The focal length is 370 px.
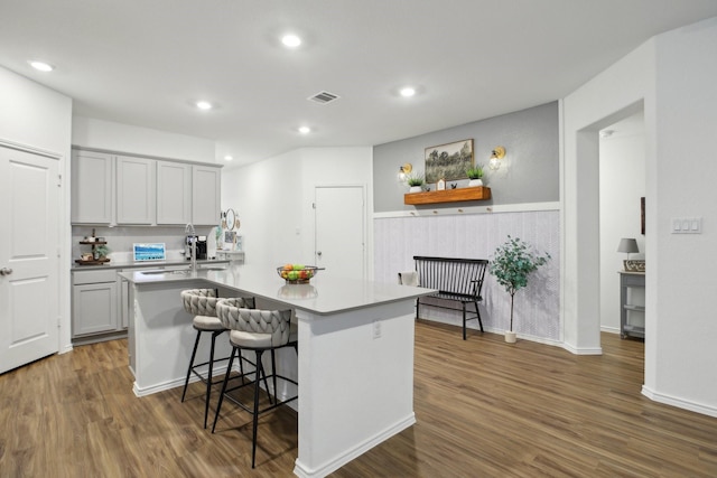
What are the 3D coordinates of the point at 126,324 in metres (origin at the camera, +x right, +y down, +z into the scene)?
(-2.88, 1.05, 4.61)

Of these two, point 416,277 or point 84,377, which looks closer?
point 84,377

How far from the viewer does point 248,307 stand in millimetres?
2633

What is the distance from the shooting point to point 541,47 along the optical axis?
298 cm

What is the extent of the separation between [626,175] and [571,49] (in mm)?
2689

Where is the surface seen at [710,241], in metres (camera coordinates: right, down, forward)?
(2.45, 0.02, 2.58)

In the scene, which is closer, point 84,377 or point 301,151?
point 84,377

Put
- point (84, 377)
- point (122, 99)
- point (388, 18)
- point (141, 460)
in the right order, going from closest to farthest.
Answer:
1. point (141, 460)
2. point (388, 18)
3. point (84, 377)
4. point (122, 99)

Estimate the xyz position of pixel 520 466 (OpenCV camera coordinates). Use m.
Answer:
(0.88, 1.24, 2.02)

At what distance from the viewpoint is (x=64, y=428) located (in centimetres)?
243

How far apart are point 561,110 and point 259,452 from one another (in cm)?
431

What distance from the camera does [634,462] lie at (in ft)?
6.72

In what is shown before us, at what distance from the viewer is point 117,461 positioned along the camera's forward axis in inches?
81.3

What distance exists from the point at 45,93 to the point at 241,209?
4.36 metres

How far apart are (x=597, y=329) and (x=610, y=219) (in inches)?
73.4

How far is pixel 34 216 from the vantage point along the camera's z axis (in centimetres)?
369

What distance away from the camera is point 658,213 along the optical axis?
9.18 ft

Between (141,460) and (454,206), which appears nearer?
(141,460)

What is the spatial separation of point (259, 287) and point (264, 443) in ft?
3.18

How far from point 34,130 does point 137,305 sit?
226 cm

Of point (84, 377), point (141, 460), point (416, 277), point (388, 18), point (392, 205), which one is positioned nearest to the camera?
point (141, 460)

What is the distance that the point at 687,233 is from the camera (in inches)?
105

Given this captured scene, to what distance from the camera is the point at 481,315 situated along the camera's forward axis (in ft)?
16.0
